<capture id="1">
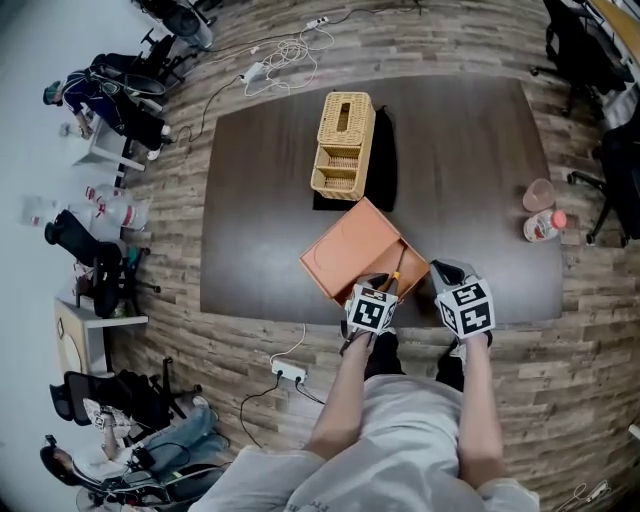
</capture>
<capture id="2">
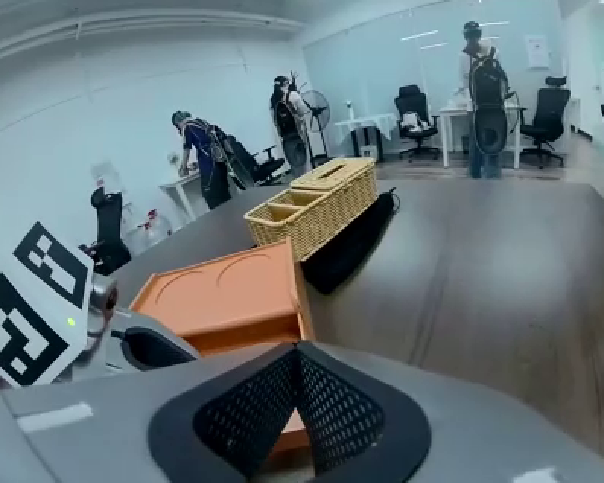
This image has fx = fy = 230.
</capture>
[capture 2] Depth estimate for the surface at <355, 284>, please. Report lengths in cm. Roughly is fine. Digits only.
33
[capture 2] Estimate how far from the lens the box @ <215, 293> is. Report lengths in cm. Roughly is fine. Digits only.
28
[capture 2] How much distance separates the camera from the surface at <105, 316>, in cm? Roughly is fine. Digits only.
13
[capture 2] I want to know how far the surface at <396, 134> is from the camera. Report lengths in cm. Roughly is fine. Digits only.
326
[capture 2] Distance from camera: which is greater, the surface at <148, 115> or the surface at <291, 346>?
surface at <148, 115>
